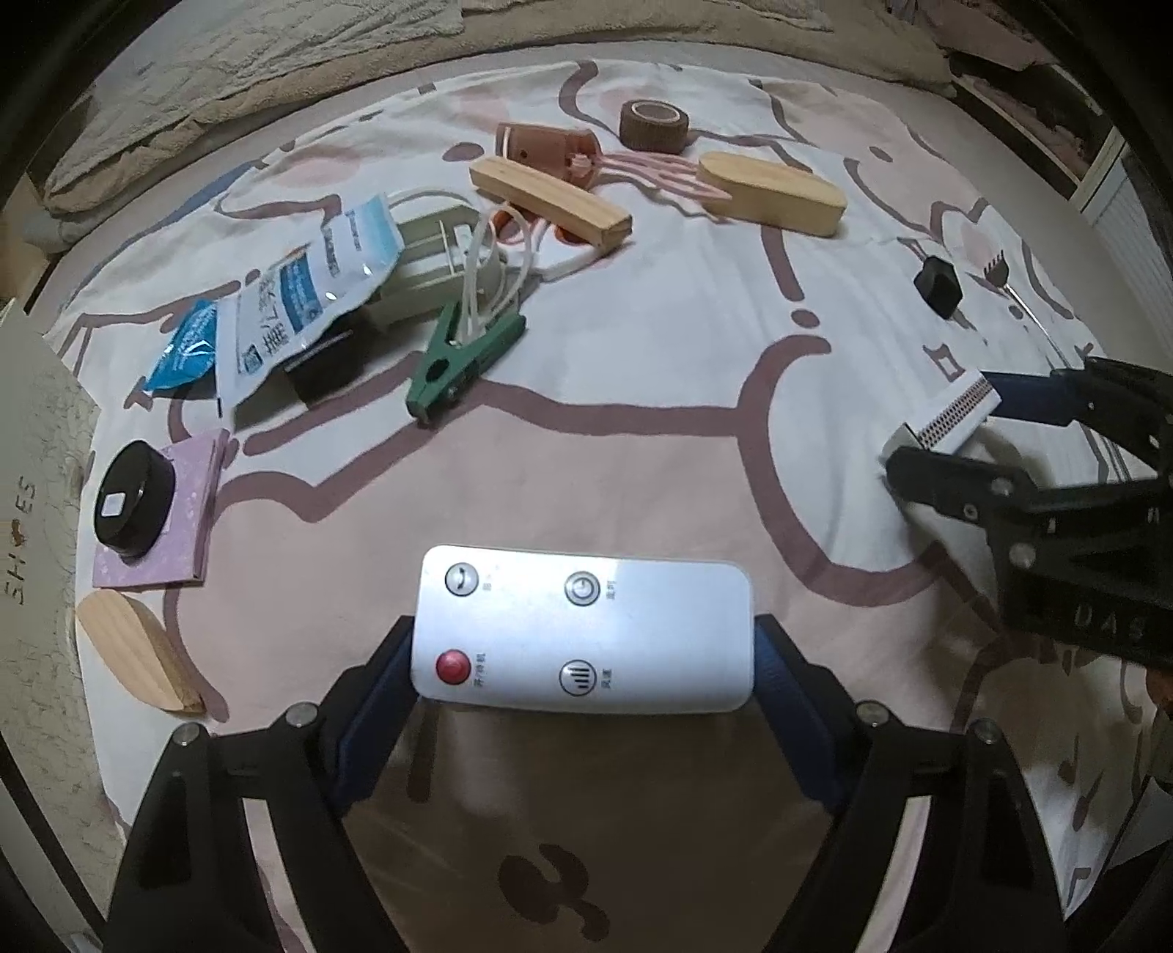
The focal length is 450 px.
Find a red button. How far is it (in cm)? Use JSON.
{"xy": [454, 666], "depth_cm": 9.8}
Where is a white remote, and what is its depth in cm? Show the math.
Location: (511, 630)
Opposite edges: (579, 712), (589, 556)
Apparent size = √((589 − 579)² + (712 − 556)²) = 156 px
Real size ≈ 3.8 cm
Depth = focal length × real size ÷ apparent size = 450 × 3.8 ÷ 156 = 11.0 cm
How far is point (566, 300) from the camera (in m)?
0.161
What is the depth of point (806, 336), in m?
0.157
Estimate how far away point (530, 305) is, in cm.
16.1
